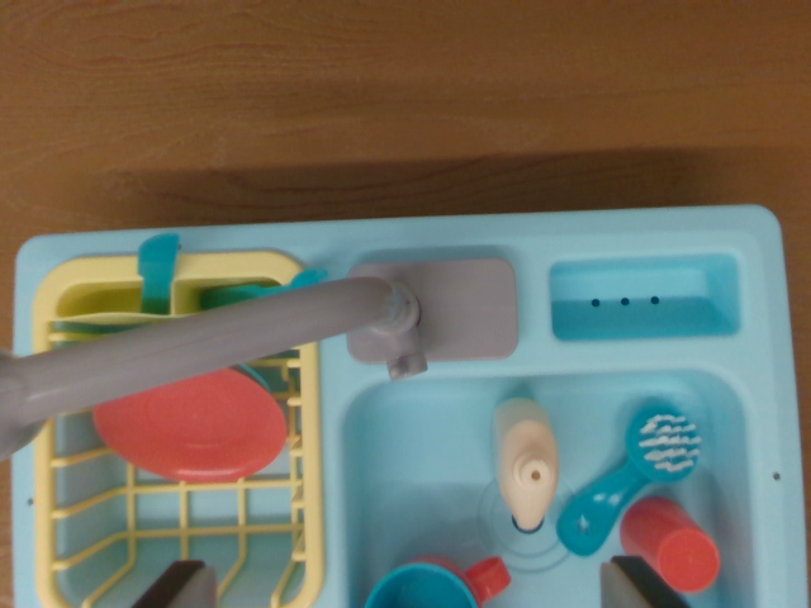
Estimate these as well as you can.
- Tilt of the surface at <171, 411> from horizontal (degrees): 40 deg
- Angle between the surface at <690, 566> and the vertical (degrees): 88 deg
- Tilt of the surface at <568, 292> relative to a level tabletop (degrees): 7 deg
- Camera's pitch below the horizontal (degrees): 86 deg
